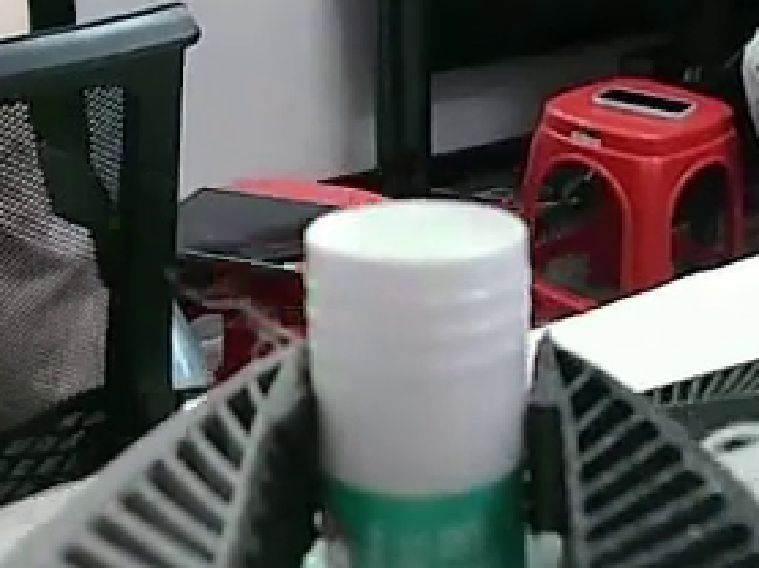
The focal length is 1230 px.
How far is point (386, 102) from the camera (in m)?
2.640
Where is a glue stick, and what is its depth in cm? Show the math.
Pixel: (416, 288)
Edges: (326, 494), (520, 494)
Apparent size = 520 - 326 = 194 px
True size: about 1.9 cm
Distance from the camera = focal length * true size / apparent size = 1230 * 1.9 / 194 = 12.0 cm
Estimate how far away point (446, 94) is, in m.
2.679
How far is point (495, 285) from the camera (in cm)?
11.3
